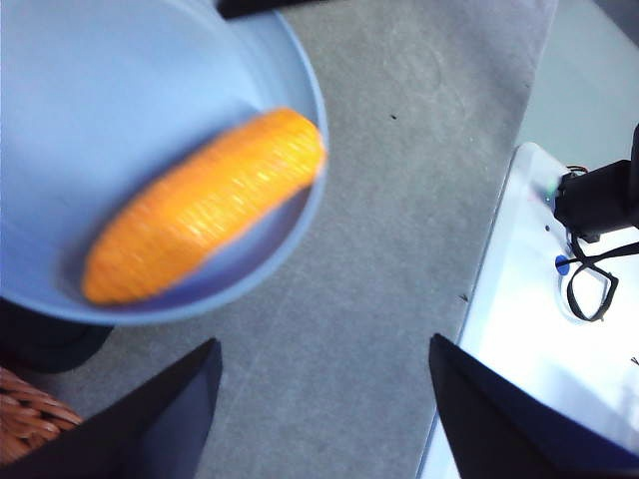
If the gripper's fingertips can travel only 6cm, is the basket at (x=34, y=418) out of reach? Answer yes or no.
Yes
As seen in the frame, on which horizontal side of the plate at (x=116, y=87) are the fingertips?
Right
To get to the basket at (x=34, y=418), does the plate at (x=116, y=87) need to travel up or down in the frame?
Down
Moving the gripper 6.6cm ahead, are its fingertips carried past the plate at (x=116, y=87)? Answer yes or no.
No
